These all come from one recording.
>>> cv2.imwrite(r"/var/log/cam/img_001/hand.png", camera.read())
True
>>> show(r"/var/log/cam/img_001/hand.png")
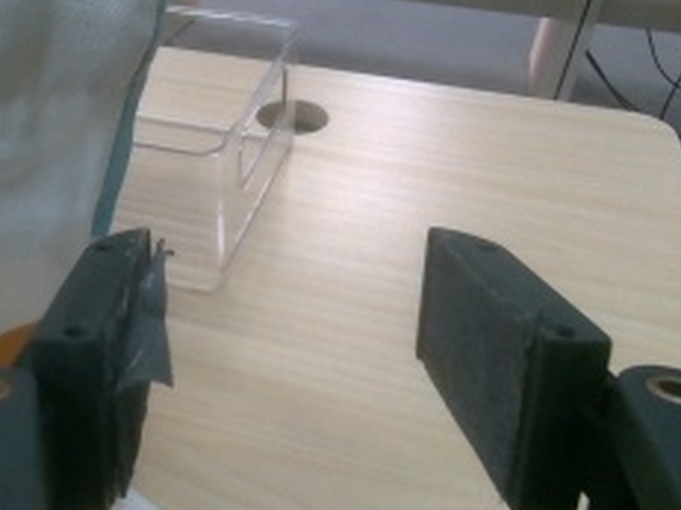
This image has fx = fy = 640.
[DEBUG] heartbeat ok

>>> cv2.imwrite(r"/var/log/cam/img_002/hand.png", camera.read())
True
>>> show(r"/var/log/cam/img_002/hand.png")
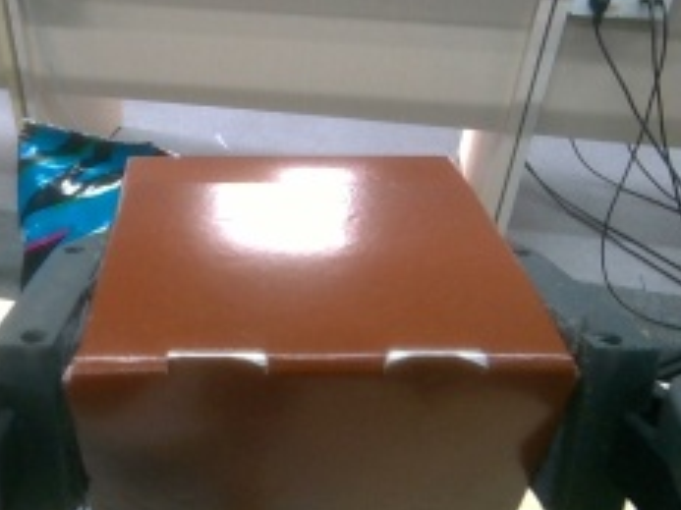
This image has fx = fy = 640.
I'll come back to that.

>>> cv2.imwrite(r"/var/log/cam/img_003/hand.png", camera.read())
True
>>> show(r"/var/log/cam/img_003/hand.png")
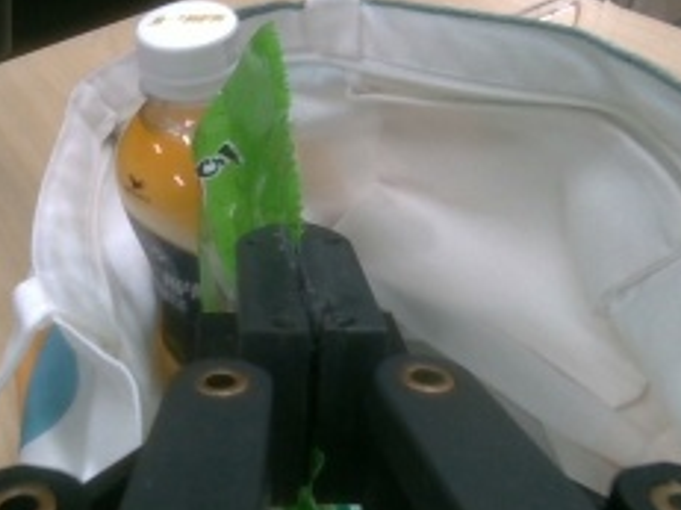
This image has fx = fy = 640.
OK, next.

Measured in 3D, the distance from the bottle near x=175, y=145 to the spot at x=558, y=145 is fifteen centimetres.
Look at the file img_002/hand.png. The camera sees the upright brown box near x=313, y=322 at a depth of seven centimetres.
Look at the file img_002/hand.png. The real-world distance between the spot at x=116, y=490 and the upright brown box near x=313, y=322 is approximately three centimetres.
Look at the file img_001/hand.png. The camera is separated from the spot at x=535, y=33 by two hundred twenty-eight centimetres.
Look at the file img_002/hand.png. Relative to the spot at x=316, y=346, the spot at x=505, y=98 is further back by one hundred thirty-nine centimetres.
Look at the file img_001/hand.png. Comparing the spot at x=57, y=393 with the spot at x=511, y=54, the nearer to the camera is the spot at x=57, y=393.
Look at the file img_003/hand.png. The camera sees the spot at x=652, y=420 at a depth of twenty-six centimetres.
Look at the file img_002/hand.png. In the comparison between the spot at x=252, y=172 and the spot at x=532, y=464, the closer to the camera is the spot at x=532, y=464.
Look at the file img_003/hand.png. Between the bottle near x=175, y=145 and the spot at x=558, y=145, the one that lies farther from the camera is the spot at x=558, y=145.
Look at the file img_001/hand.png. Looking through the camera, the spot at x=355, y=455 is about twenty-five centimetres away.
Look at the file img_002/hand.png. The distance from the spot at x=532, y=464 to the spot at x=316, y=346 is three centimetres.
